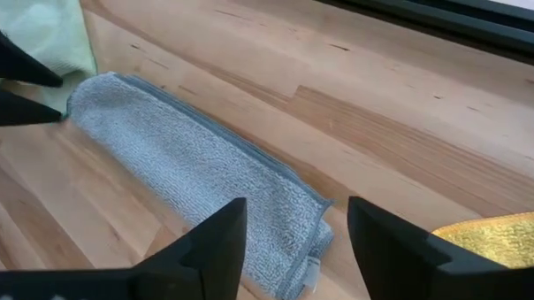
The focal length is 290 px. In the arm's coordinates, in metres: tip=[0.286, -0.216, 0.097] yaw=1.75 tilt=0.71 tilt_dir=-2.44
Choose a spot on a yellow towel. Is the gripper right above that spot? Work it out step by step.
Yellow towel: at (508, 239)
Where the gripper would land: (346, 220)
Offset right in the picture ≈ 0.092 m
Offset up in the picture ≈ -0.013 m
Picture right, in the arm's axes = (cos(yaw), sin(yaw)) = (cos(1.75), sin(1.75)) = (-0.178, 0.984)
Picture up, in the arm's axes = (-sin(yaw), cos(yaw)) = (-0.984, -0.178)
Move = offset right × picture right + offset up × picture up = 0.092 × (-0.178, 0.984) + (-0.013) × (-0.984, -0.178) = (-0.004, 0.093) m
Goal = tip + move = (0.286, -0.216) + (-0.004, 0.093) = (0.282, -0.123) m
Length of the move = √((-0.004)² + 0.093²) = 0.093 m
Lined up (within 0.02 m)? 0.093 ≥ 0.02, so no
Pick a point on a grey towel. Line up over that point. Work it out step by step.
Grey towel: at (202, 167)
Where the gripper would land: (346, 220)
Offset right in the picture ≈ -0.119 m
Offset up in the picture ≈ 0.047 m
Picture right, in the arm's axes = (cos(yaw), sin(yaw)) = (cos(1.75), sin(1.75)) = (-0.178, 0.984)
Picture up, in the arm's axes = (-sin(yaw), cos(yaw)) = (-0.984, -0.178)
Move = offset right × picture right + offset up × picture up = -0.119 × (-0.178, 0.984) + 0.047 × (-0.984, -0.178) = (-0.025, -0.125) m
Goal = tip + move = (0.286, -0.216) + (-0.025, -0.125) = (0.261, -0.341) m
Length of the move = √((-0.025)² + (-0.125)²) = 0.127 m
Lined up to begin with (within 0.02 m)? 0.127 ≥ 0.02, so no
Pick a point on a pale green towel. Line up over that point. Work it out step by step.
Pale green towel: at (41, 23)
Where the gripper would land: (346, 220)
Offset right in the picture ≈ -0.347 m
Offset up in the picture ≈ 0.243 m
Picture right, in the arm's axes = (cos(yaw), sin(yaw)) = (cos(1.75), sin(1.75)) = (-0.178, 0.984)
Picture up, in the arm's axes = (-sin(yaw), cos(yaw)) = (-0.984, -0.178)
Move = offset right × picture right + offset up × picture up = -0.347 × (-0.178, 0.984) + 0.243 × (-0.984, -0.178) = (-0.177, -0.385) m
Goal = tip + move = (0.286, -0.216) + (-0.177, -0.385) = (0.109, -0.601) m
Length of the move = √((-0.177)² + (-0.385)²) = 0.424 m
Lined up to begin with (within 0.02 m)? 0.424 ≥ 0.02, so no
